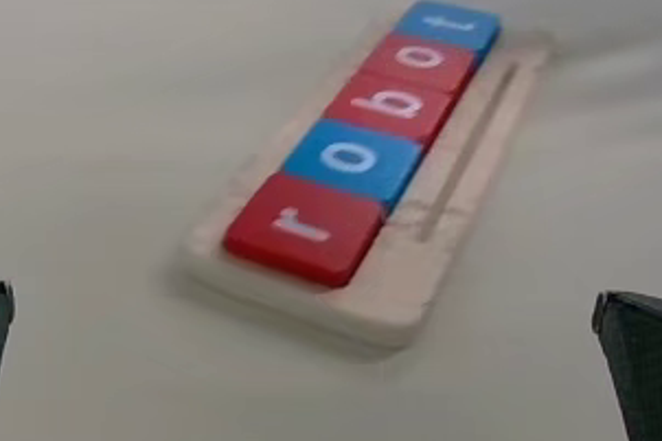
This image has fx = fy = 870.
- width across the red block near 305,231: 1.2 in
